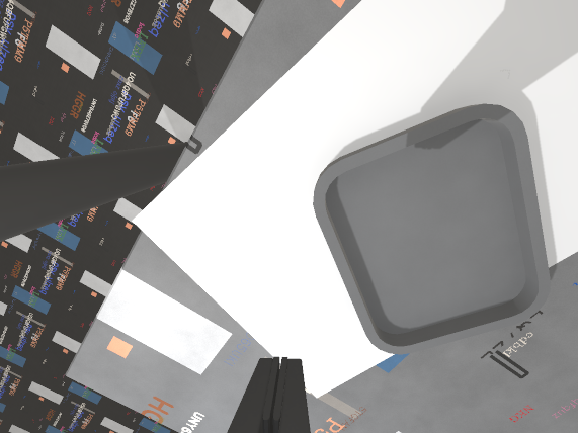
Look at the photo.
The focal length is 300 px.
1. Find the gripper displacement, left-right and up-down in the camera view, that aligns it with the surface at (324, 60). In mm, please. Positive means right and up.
16, 113
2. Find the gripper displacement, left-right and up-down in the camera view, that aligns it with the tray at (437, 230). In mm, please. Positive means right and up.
93, 13
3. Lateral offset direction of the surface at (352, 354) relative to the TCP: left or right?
right
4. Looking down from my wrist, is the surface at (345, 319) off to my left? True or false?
false
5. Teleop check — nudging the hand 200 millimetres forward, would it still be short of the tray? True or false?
false
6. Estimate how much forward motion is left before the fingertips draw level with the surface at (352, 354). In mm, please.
121
